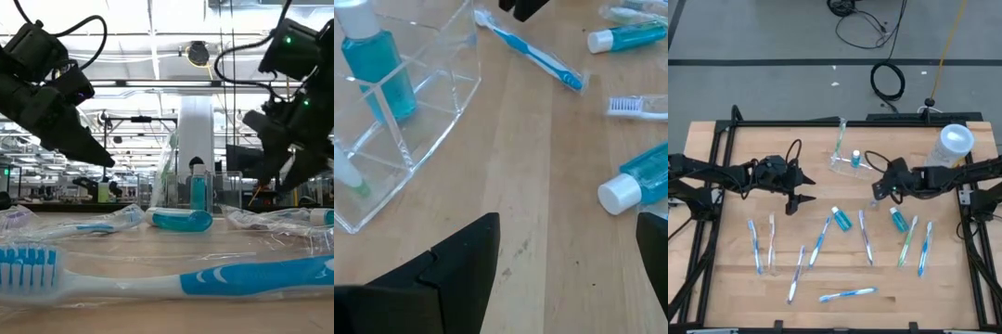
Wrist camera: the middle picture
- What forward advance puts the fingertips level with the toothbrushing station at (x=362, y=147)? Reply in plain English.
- About 5 inches.
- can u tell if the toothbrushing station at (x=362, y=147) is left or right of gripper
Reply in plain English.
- That's left.
